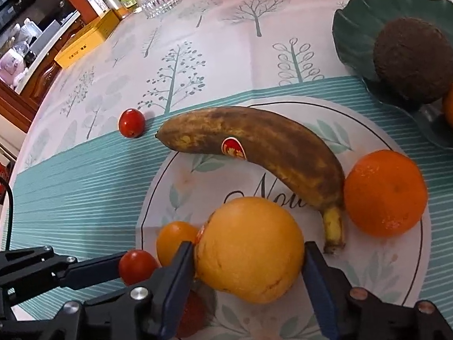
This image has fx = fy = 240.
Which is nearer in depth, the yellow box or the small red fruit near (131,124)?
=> the small red fruit
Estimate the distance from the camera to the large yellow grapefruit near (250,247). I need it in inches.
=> 3.8 in
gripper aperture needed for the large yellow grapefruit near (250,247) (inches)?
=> 1.9 in
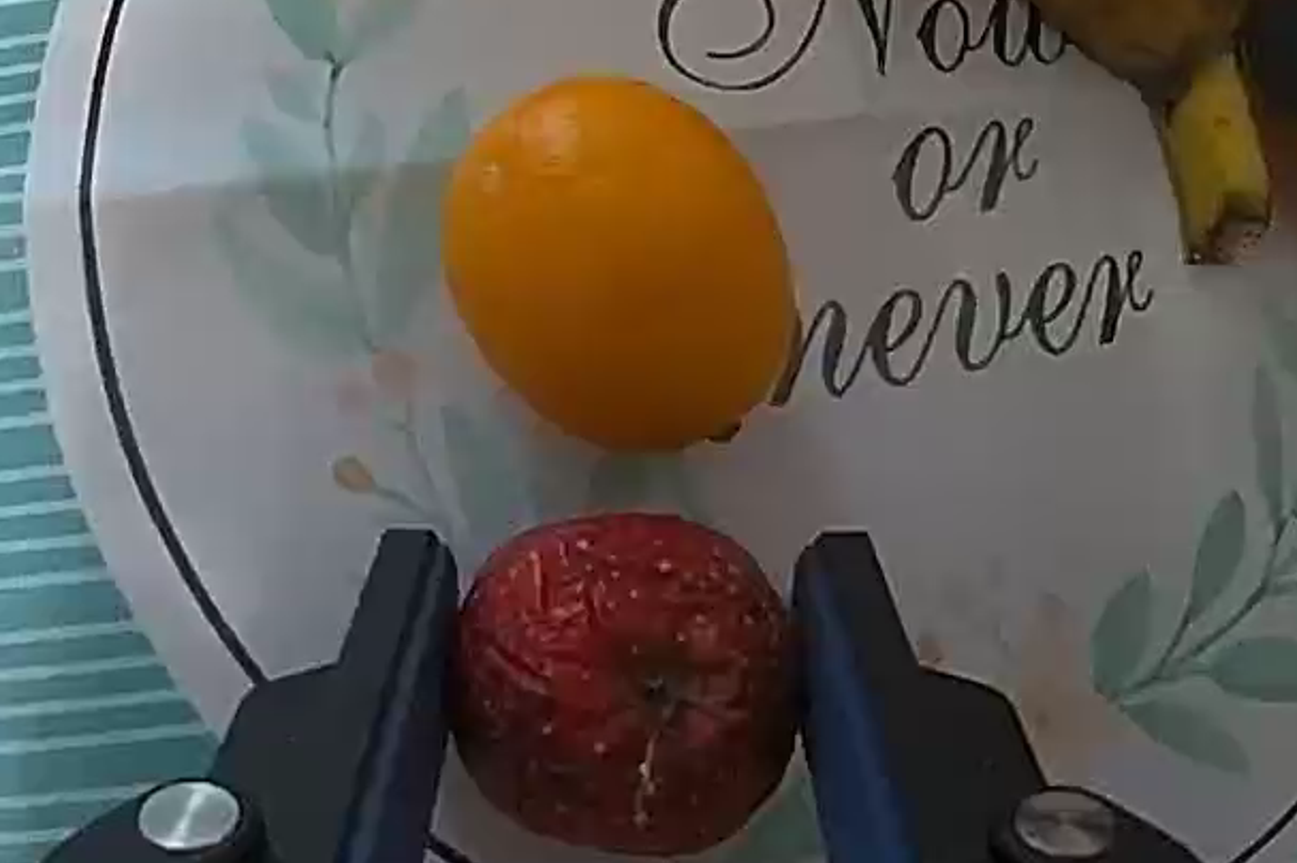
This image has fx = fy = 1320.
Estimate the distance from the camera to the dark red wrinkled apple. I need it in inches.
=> 4.0 in
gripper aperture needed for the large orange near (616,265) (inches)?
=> 1.2 in
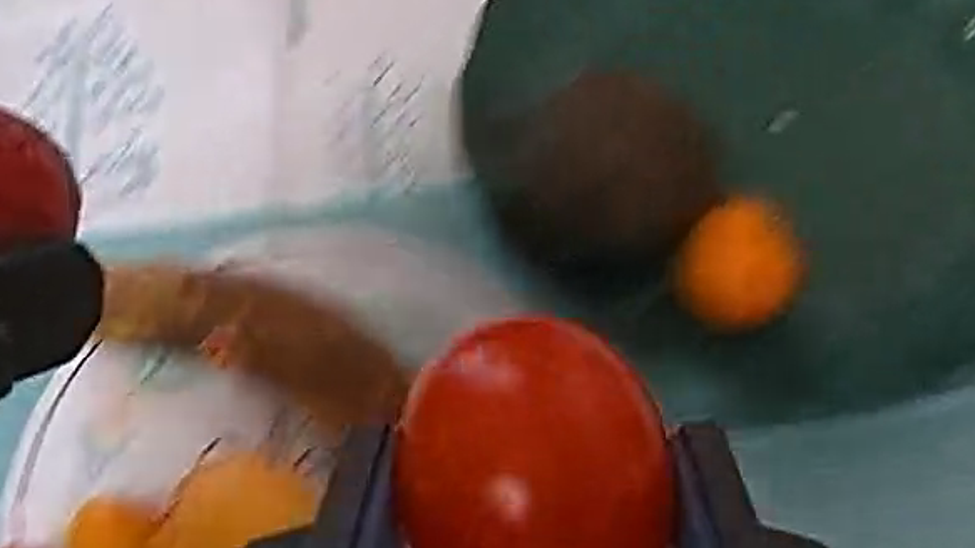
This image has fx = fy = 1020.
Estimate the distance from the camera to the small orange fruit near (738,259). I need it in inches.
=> 12.2 in
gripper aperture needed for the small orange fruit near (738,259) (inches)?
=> 1.6 in
